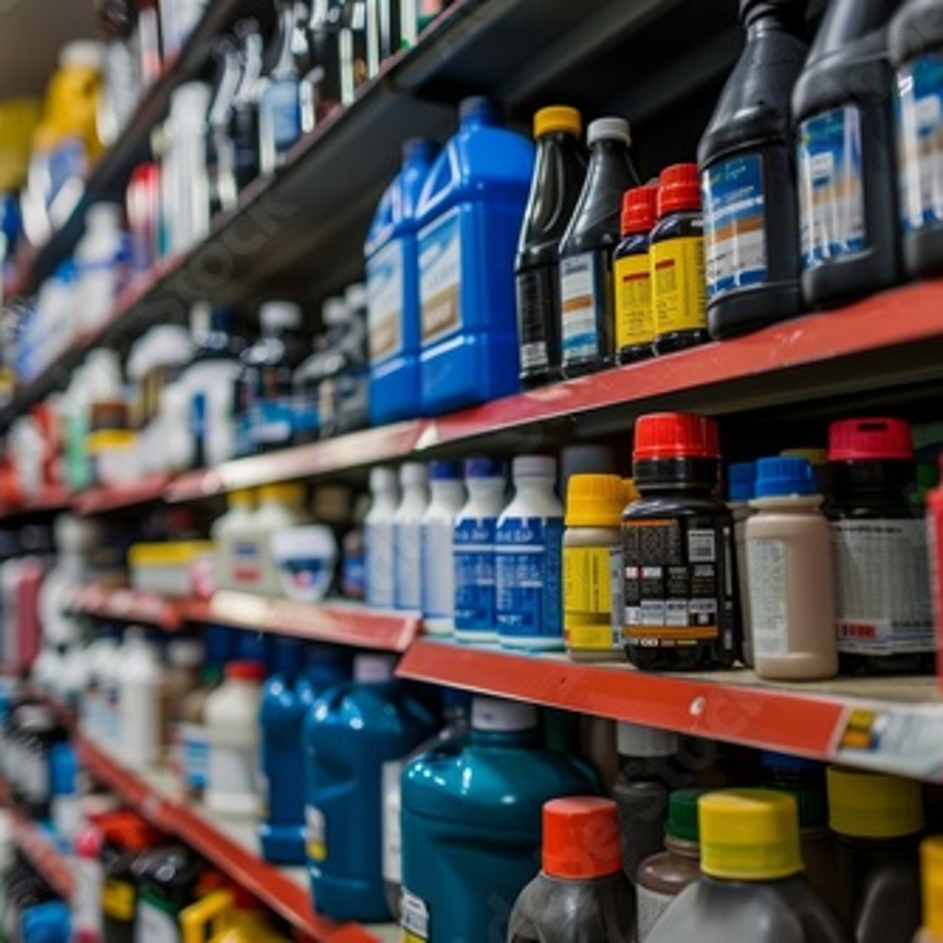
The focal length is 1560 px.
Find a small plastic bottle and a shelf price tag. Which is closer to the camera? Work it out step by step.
Small plastic bottle: at (789, 574), depth ~ 105.4 cm
Shelf price tag: at (899, 741), depth ~ 92.3 cm
Depths: 92.3 < 105.4
Closer: shelf price tag
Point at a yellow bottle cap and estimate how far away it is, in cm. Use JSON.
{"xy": [749, 834], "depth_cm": 103.7}
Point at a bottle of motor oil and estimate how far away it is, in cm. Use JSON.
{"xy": [546, 238], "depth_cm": 133.5}
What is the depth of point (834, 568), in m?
1.07
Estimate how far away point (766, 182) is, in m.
1.05
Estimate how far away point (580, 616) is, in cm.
122.8
